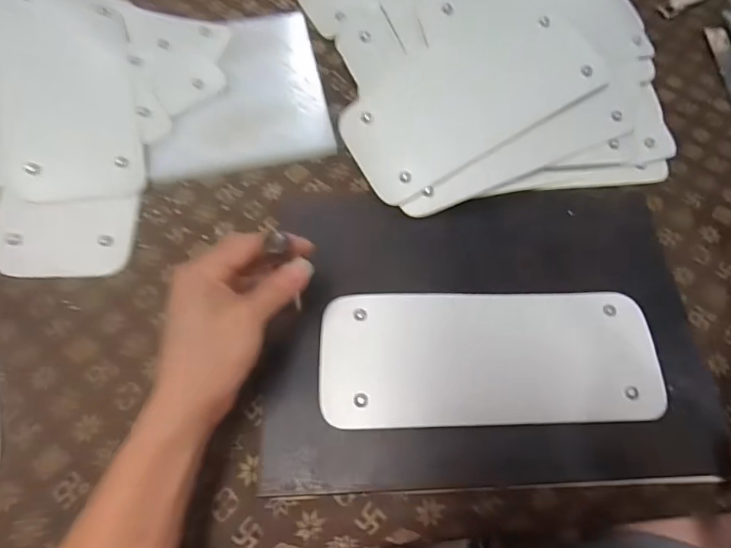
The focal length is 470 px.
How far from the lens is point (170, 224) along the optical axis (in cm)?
49.5

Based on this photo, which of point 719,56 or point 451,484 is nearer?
point 451,484

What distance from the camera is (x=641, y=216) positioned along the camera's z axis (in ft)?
1.587

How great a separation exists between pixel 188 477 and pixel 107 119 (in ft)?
1.286

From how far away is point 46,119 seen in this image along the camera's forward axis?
0.499 metres

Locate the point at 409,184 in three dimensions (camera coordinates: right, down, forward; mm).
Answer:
(47, -93, 490)

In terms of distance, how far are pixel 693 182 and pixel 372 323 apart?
39.8cm

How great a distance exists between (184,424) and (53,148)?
349 mm

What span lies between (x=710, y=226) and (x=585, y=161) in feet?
0.487

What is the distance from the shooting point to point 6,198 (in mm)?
473

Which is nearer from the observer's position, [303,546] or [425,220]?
[303,546]

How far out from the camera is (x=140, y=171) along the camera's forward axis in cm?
51.1

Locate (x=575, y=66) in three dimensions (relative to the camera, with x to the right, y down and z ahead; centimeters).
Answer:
(22.9, -22.6, 50.0)

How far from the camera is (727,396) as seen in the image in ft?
1.324

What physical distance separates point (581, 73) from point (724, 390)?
0.348 m

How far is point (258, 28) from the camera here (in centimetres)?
60.8

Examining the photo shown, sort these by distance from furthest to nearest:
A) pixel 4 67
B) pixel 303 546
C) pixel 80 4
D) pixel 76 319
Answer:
pixel 80 4 → pixel 4 67 → pixel 76 319 → pixel 303 546

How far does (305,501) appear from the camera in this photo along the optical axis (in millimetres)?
374

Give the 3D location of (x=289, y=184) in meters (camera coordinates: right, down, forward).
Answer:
(-0.081, -0.097, 0.520)

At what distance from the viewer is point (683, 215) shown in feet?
1.598

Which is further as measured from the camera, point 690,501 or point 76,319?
point 76,319

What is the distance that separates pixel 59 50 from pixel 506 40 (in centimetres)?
49.5

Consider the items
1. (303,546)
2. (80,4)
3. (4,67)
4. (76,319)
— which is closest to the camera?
(303,546)
